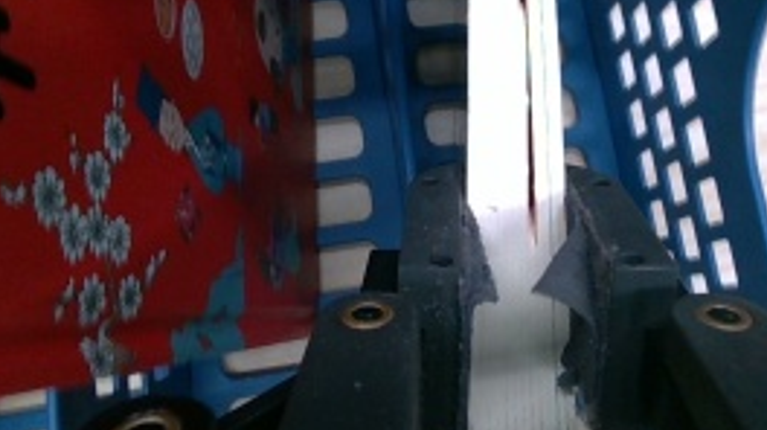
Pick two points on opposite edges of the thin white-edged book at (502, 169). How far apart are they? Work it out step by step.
Real size ≈ 1.7 cm
Edge pixels: (466, 169), (565, 169)
Size in the image = 565 - 466 = 99 px
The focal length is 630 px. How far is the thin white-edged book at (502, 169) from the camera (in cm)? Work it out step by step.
Distance = focal length × real size / size in the image = 630 × 1.7 / 99 = 10.8 cm
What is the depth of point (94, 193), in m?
0.095
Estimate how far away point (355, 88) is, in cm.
23.9
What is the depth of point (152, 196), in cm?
11.2
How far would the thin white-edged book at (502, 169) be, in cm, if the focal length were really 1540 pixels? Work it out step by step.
Distance = focal length × real size / size in the image = 1540 × 1.7 / 99 = 26.4 cm
